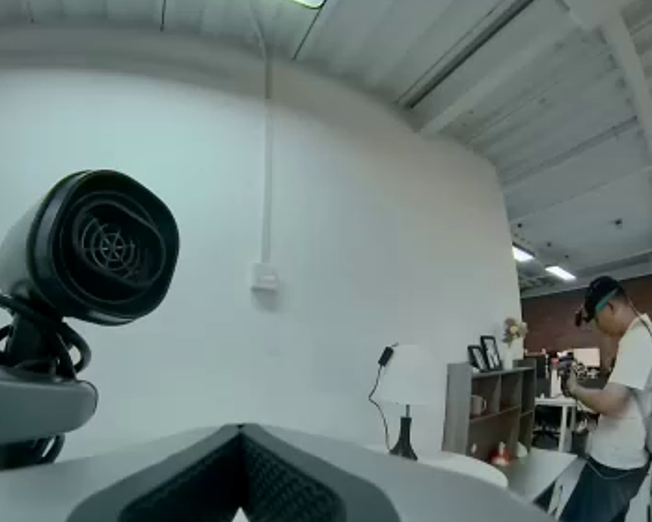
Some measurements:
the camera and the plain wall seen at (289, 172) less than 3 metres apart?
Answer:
yes
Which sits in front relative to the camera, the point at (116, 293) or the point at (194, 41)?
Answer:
point at (116, 293)
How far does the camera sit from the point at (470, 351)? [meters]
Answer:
1.544
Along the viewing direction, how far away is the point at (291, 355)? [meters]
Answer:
0.973
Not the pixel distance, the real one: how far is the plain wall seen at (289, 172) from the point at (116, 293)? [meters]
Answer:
1.144
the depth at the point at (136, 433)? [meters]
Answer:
0.638
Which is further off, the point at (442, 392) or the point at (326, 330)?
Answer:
point at (442, 392)
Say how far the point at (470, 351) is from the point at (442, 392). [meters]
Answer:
0.316
